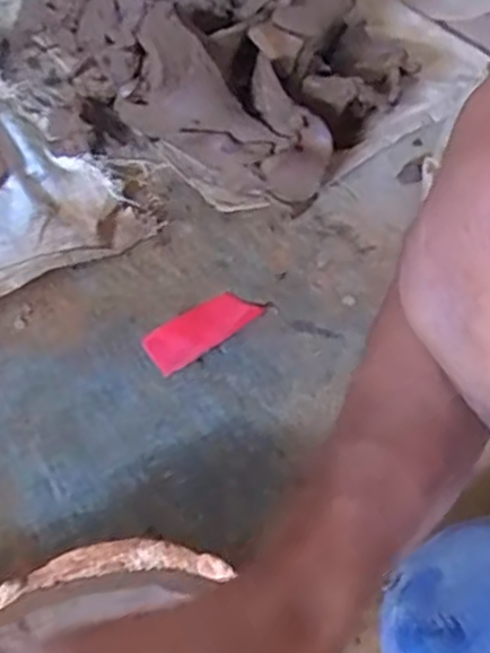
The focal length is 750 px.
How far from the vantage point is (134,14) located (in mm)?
854

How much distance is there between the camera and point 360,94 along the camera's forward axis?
78.4cm

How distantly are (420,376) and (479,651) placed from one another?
0.22 metres

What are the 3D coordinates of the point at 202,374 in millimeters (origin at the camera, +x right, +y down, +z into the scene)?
(-37, 42, 662)

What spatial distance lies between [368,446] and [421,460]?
0.083 ft

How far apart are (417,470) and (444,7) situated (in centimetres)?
86.4

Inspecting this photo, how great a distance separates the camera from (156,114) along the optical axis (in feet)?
2.58

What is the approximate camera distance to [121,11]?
0.85 m

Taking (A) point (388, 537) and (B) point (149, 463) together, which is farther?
(B) point (149, 463)

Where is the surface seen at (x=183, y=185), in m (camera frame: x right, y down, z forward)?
(-0.067, -0.153, 0.811)

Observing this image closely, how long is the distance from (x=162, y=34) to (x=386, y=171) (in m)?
0.28

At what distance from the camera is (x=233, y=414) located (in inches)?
25.21

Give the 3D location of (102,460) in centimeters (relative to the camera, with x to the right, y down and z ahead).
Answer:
(-11.4, 10.6, 60.8)

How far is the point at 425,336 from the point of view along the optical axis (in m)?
0.24

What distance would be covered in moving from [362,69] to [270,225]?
9.19 inches

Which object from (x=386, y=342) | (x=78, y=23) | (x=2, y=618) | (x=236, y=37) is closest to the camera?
(x=386, y=342)

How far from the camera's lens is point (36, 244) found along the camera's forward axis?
2.412ft

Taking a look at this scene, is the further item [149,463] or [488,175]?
[149,463]

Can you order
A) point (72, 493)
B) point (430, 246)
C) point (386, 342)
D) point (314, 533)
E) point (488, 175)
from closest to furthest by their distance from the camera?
1. point (488, 175)
2. point (430, 246)
3. point (314, 533)
4. point (386, 342)
5. point (72, 493)

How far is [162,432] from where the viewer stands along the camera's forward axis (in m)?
0.63

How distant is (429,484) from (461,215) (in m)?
0.16

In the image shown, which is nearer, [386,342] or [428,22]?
[386,342]

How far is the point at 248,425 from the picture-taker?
2.080 feet
